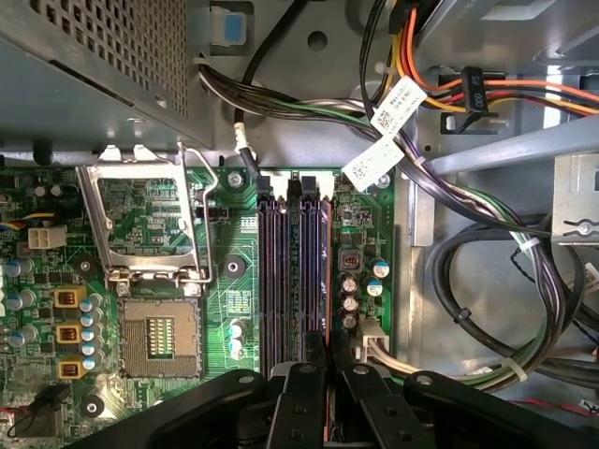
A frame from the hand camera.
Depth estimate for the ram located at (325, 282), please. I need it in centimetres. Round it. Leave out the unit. 17
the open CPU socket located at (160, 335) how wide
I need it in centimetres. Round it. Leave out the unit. 4
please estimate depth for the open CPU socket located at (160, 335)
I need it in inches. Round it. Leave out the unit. 7
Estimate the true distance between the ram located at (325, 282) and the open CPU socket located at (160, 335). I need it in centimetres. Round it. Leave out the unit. 9
